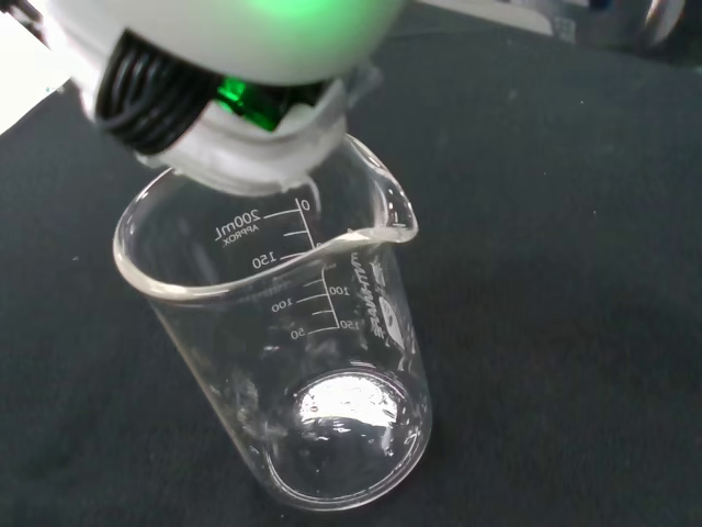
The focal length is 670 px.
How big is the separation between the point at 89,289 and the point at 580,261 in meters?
0.219

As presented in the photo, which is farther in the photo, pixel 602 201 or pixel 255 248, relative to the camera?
pixel 602 201

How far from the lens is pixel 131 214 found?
17.3 centimetres

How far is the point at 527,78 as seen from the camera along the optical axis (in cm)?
37.8

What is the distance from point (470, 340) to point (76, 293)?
187 mm

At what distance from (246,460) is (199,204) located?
76 mm

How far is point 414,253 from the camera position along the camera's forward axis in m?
0.285

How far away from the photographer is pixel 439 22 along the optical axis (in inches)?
18.30

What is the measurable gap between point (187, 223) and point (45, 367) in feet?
0.436

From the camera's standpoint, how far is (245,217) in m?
0.203

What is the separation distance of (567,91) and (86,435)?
28.3 cm

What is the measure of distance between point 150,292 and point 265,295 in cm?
2.5

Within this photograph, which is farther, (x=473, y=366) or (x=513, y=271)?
(x=513, y=271)

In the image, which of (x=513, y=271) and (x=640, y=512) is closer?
(x=640, y=512)

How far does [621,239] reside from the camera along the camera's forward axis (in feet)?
0.863

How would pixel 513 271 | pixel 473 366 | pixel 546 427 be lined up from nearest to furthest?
pixel 546 427, pixel 473 366, pixel 513 271

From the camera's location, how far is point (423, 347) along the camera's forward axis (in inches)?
9.56

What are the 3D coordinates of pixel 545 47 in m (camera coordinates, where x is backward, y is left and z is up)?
(-0.401, -0.114, 0.129)

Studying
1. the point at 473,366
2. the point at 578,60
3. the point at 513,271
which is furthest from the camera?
the point at 578,60

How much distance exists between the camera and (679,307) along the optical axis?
0.232 meters

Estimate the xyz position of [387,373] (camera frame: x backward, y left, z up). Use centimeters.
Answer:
(-19.3, -1.0, -3.2)

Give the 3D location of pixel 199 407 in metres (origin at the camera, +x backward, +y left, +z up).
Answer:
(-0.244, 0.056, -0.052)

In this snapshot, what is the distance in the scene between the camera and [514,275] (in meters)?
0.261
